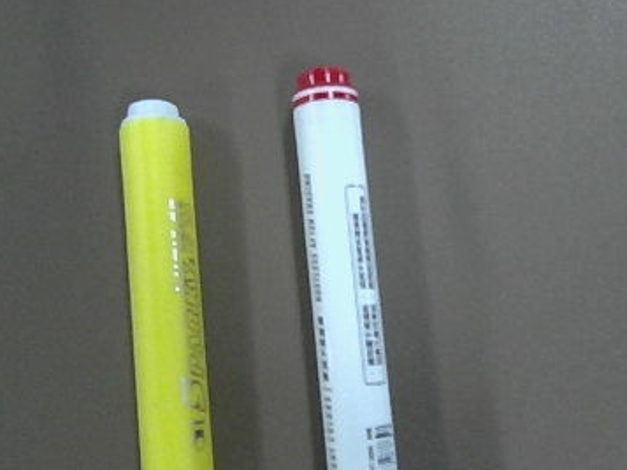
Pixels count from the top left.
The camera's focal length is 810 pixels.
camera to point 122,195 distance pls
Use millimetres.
202 millimetres.
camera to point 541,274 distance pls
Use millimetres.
191 millimetres.
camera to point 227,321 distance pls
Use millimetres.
195 millimetres.
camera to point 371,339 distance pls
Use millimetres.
179 millimetres.
